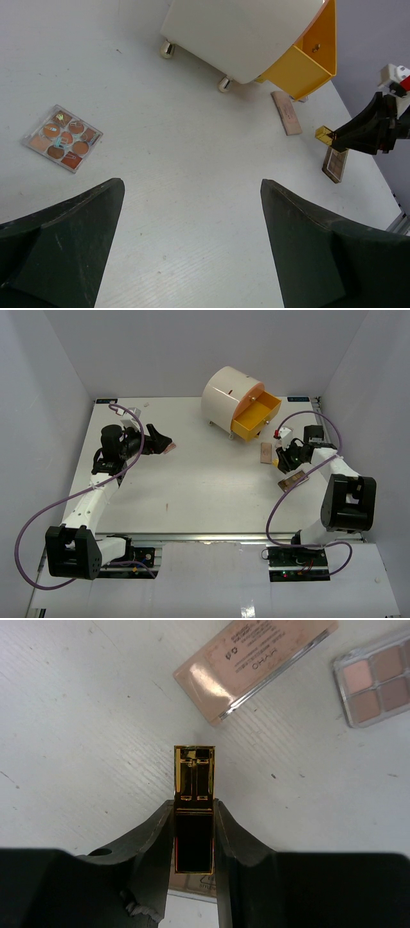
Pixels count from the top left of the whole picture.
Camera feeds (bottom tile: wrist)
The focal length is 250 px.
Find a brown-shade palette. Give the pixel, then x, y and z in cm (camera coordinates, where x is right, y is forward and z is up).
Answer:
(377, 679), at (11.9, 17.2, 6.8)

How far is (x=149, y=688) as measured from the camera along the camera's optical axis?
178 millimetres

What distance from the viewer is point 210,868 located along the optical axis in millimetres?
144

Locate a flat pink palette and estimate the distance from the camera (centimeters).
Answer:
(255, 665), 16.5 centimeters

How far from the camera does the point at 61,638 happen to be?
171mm

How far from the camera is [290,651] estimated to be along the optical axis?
16.3cm

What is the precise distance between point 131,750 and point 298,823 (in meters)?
0.143

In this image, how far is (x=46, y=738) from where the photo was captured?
188 millimetres

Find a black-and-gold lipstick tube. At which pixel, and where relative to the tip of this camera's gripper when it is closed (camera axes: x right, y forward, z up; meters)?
(194,788), offset (0.000, -0.012, 0.011)

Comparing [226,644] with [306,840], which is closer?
[226,644]

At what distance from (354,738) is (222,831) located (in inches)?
5.74

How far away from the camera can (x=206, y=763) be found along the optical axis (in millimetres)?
136

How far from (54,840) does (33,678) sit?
0.416 feet

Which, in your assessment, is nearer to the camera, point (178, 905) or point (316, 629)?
point (316, 629)

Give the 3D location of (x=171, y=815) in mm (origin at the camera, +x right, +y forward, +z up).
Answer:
(-16, 122, -19)

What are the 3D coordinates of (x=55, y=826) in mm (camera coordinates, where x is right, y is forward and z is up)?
(-123, 205, -40)

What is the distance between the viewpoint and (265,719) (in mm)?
182

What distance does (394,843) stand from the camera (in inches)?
8.06

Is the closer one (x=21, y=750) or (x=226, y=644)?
(x=226, y=644)

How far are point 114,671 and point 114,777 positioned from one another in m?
0.077
